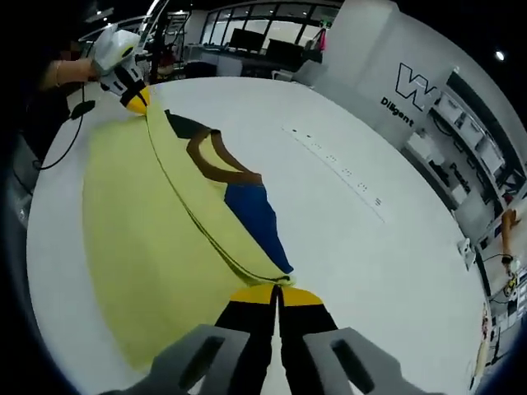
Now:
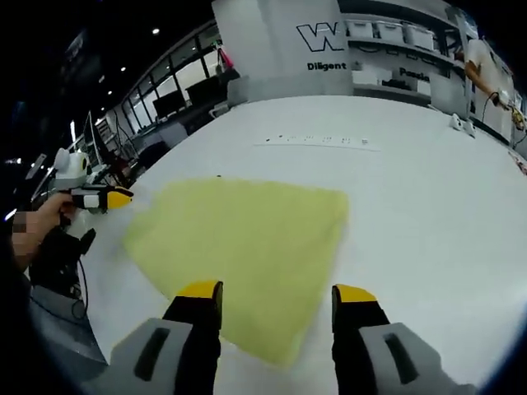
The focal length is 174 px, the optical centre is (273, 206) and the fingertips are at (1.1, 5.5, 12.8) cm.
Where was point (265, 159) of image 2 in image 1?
[277, 146]
